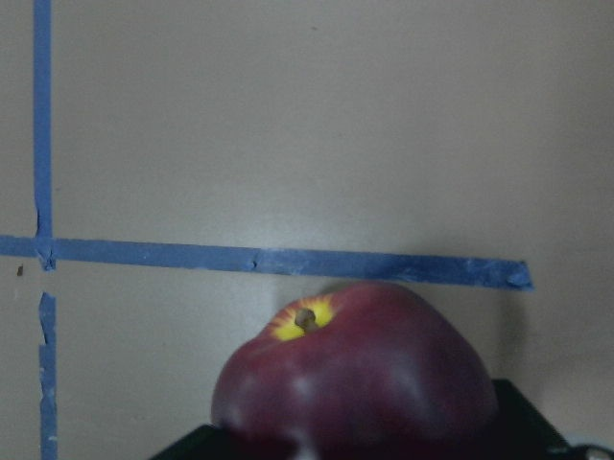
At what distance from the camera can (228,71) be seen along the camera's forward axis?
177mm

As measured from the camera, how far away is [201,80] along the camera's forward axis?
7.11 inches

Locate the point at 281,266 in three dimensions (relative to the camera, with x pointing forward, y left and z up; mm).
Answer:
(175, 11, -14)

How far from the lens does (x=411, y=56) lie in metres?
0.158

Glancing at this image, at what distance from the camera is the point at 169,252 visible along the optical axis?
18.9 centimetres

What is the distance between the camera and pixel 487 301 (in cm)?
15.5

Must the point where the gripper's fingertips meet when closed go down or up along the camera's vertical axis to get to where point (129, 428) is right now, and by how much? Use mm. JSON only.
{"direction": "down", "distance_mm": 31}

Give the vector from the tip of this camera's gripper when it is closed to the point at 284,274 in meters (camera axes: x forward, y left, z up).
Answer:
(0.015, 0.021, 0.040)

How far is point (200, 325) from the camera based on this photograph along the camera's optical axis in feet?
0.611

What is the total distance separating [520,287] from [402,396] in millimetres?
68

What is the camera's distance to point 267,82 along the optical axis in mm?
173

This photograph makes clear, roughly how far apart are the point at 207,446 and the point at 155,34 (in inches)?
6.23

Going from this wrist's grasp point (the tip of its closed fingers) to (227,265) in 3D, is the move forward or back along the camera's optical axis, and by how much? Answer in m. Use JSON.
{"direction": "forward", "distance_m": 0.021}

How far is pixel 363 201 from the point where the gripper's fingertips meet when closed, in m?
0.069

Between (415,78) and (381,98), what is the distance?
1.4 cm

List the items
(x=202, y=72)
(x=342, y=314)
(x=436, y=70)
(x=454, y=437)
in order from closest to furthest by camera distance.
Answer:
(x=454, y=437) → (x=342, y=314) → (x=436, y=70) → (x=202, y=72)

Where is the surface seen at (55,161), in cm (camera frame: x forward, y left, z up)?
(20.3, 11.5, 3.1)

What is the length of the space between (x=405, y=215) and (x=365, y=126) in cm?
3.6

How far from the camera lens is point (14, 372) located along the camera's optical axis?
0.708ft

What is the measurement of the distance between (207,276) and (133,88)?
86 millimetres

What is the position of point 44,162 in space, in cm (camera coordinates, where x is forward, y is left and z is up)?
(20.4, 12.1, 3.1)

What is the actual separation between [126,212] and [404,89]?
0.413 ft

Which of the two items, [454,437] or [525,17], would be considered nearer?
[454,437]

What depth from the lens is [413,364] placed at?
11.4cm

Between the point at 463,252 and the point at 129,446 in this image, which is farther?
the point at 129,446

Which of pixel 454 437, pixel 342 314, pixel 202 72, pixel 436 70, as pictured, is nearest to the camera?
pixel 454 437
